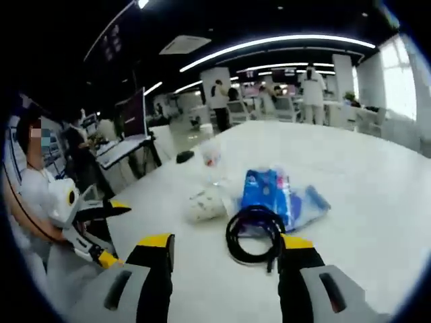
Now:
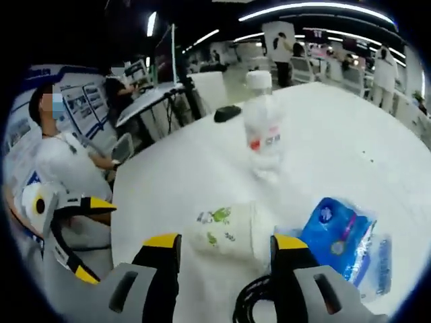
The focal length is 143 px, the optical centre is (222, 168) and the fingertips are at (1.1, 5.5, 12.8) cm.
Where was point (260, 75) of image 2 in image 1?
[202, 126]
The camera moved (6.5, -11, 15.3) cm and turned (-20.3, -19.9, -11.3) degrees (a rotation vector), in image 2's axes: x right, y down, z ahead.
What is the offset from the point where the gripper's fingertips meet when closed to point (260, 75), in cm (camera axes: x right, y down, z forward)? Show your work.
Match in image 1: (202, 126)
Lens distortion: too large to triangulate
Depth by eye ~ 13.8 cm
Right of the camera ~ 4.5 cm
Down from the camera ~ -10.9 cm
Offset = (right, down, depth) - fingertips = (4.5, -10.9, 13.8) - (1.1, 5.5, 12.8) = (3.4, -16.4, 1.0) cm
Between the fingers? no
